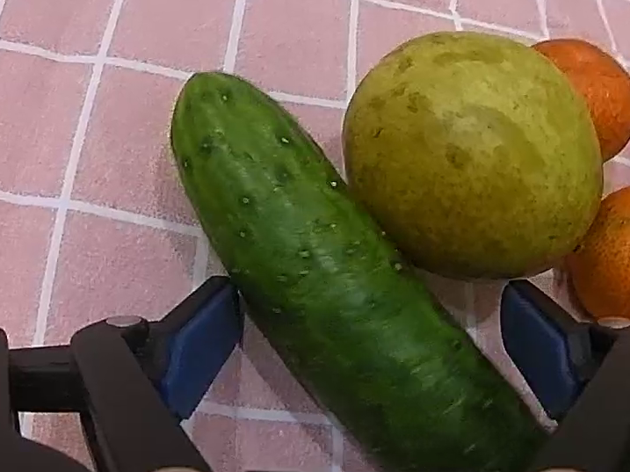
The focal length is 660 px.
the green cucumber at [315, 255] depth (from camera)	14 cm
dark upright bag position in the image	Not in frame
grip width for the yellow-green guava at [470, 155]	7 cm
